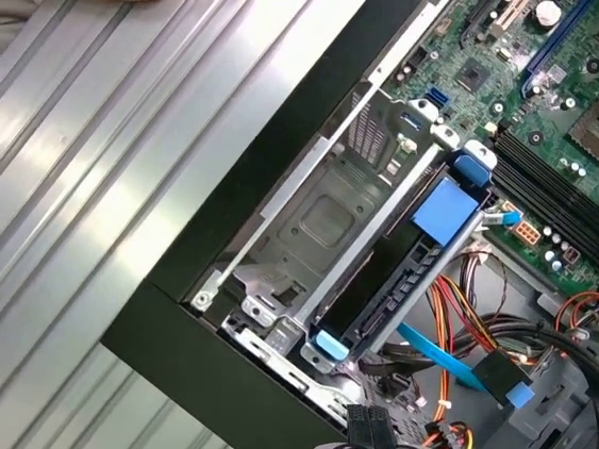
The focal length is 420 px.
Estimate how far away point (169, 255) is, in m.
0.18
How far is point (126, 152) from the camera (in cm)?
35.4
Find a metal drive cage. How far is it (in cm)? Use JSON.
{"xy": [319, 218], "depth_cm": 35.4}
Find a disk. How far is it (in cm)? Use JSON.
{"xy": [396, 285], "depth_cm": 20.3}
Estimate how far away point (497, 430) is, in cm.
34.6
